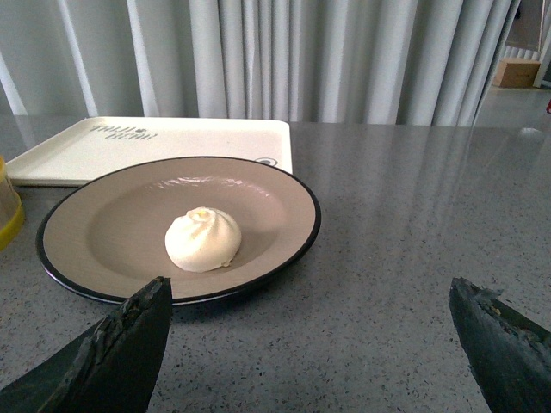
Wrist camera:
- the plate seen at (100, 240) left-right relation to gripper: left
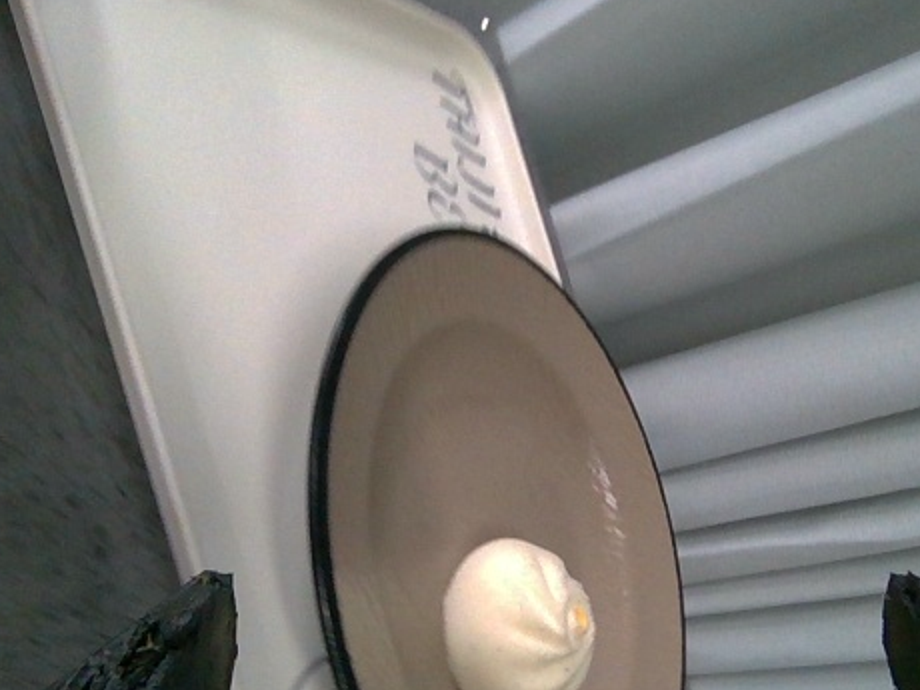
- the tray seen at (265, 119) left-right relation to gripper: left
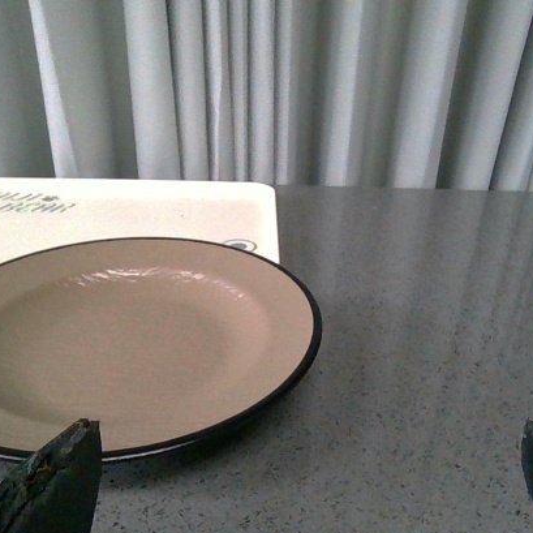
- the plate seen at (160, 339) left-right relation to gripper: left
